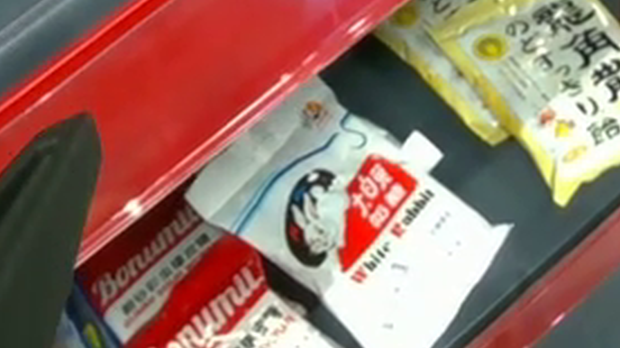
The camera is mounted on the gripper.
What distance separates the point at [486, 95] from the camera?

approx. 58.4 cm

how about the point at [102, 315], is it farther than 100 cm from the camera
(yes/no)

no

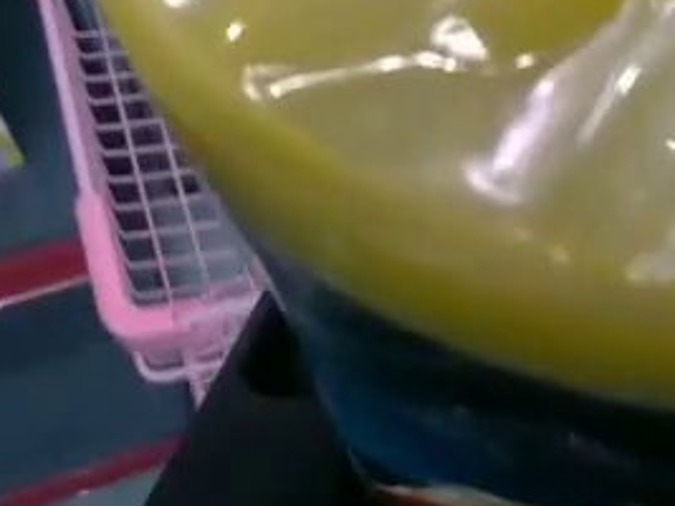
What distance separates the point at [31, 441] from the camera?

approx. 99.3 cm

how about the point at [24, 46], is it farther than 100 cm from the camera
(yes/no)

no

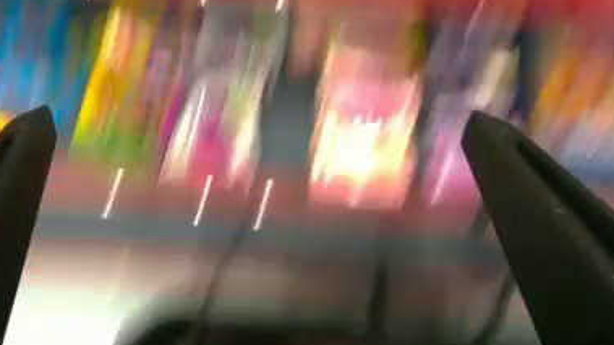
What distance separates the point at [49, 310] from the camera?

approx. 81.9 cm

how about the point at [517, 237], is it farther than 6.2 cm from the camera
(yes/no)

yes

